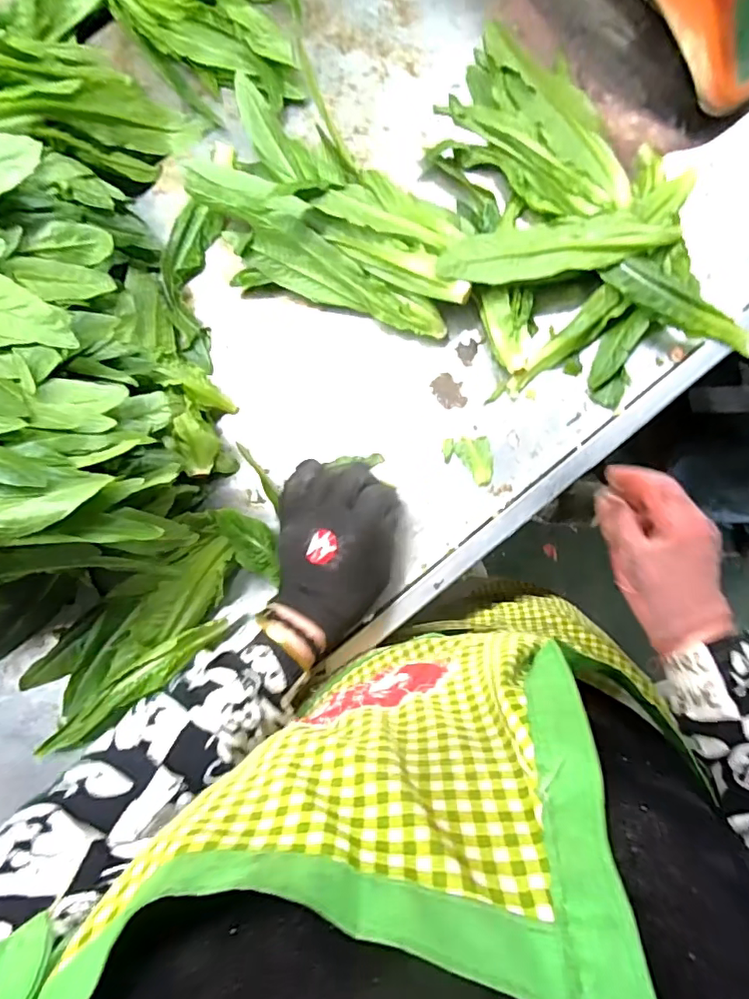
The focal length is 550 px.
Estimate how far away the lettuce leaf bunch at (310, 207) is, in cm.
47.7
